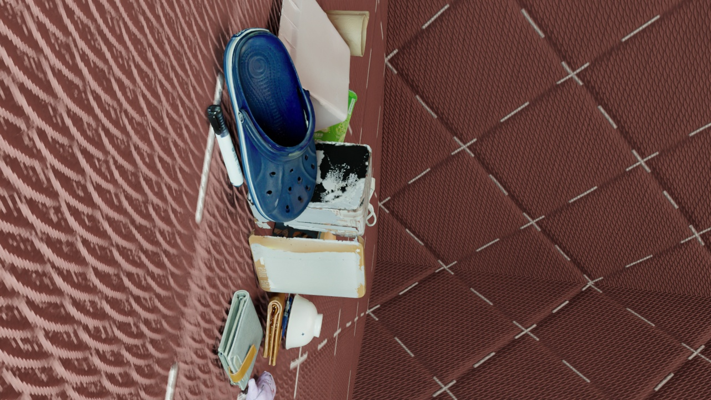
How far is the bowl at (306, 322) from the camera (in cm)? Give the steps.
Edges: (298, 294), (289, 349)
True span across the line of sight ≈ 11.7 cm
Span in the image = √((298 − 289)² + (349 − 294)²) = 56 px
Focal length ≈ 510 px
Depth = focal length × true span ÷ span in the image = 510 × 11.7 ÷ 56 = 106.6 cm
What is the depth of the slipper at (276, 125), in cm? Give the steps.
Edges: (255, 28), (291, 220)
True span across the line of sight ≈ 24.8 cm
Span in the image = √((291 − 255)² + (220 − 28)²) = 195 px
Depth = focal length × true span ÷ span in the image = 510 × 24.8 ÷ 195 = 64.9 cm
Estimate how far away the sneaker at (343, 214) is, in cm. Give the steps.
Edges: (330, 232), (375, 186)
True span across the line of sight ≈ 12.3 cm
Span in the image = √((375 − 330)² + (232 − 186)²) = 64 px
Depth = focal length × true span ÷ span in the image = 510 × 12.3 ÷ 64 = 98.0 cm
